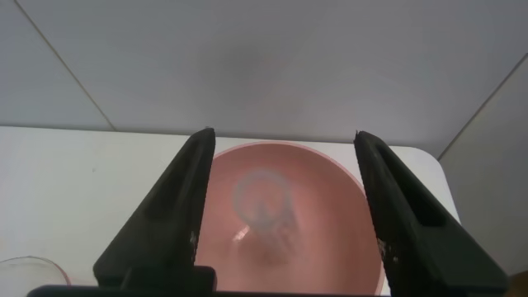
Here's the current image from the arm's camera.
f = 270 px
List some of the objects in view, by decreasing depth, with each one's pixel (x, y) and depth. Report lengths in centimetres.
- clear plastic cup: [262, 200]; 24.2 cm
- pink bowl: [339, 254]; 20.2 cm

